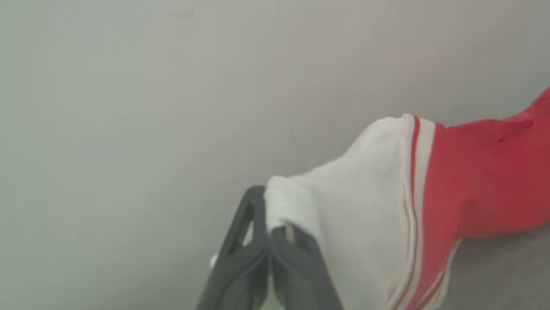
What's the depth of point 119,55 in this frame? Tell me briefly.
It's roughly 12.5 in from the lens.
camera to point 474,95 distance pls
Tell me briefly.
Roughly 16.1 in.
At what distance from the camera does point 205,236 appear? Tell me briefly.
Its depth is about 17.0 in.
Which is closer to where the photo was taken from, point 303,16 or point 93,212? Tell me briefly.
Point 303,16 is the nearer one.
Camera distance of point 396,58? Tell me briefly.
That's 14.5 in.
